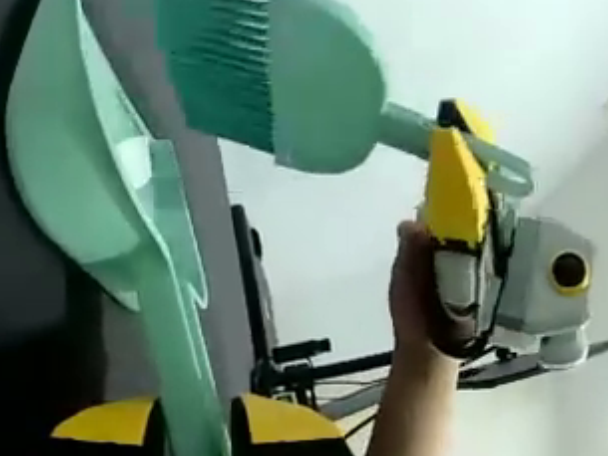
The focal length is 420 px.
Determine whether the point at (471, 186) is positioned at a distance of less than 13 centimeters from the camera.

nope

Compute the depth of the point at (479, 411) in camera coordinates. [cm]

Somewhere near 226.8 centimeters.

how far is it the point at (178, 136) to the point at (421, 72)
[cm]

76.4 centimeters

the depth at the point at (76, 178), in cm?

It's roughly 9.4 centimeters from the lens.

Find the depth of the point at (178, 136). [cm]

It's roughly 36.9 centimeters from the lens.

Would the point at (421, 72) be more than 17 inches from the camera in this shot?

yep

